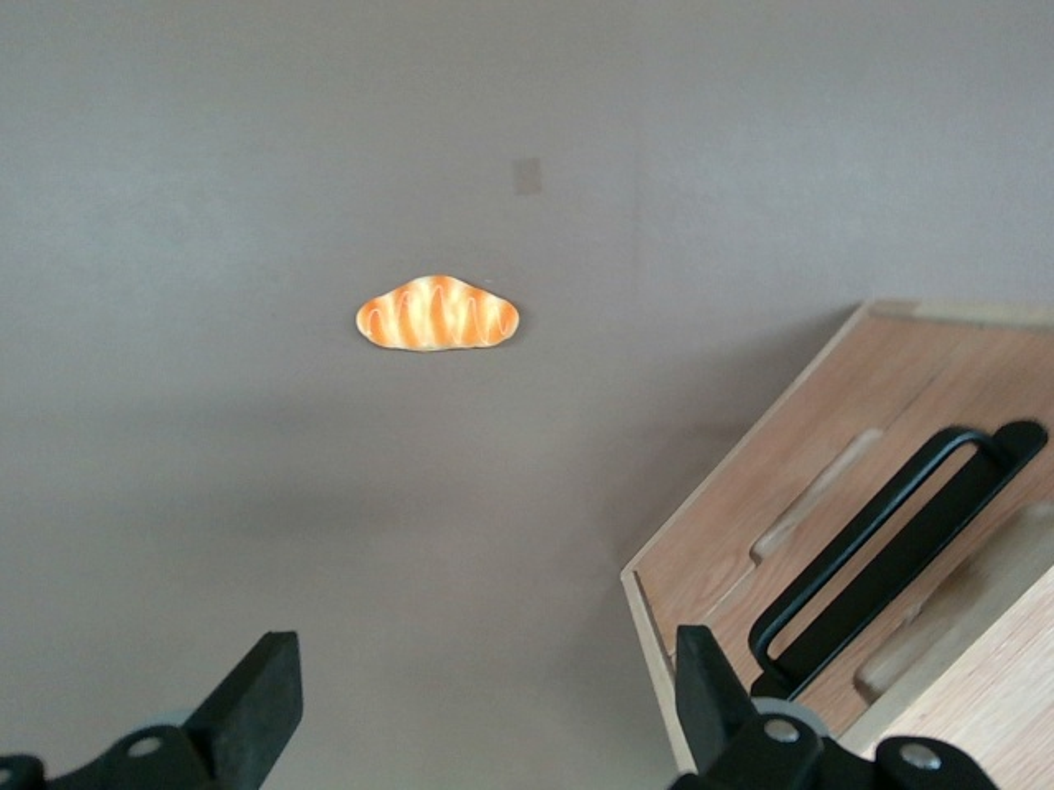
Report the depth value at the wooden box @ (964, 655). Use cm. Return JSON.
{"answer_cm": 26.9}
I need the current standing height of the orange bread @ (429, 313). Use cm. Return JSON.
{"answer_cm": 3.4}
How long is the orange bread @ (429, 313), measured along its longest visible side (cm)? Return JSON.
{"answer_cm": 13.3}
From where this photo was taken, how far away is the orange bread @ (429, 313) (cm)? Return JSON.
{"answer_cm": 52.2}
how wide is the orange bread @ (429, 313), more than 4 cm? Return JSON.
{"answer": true}
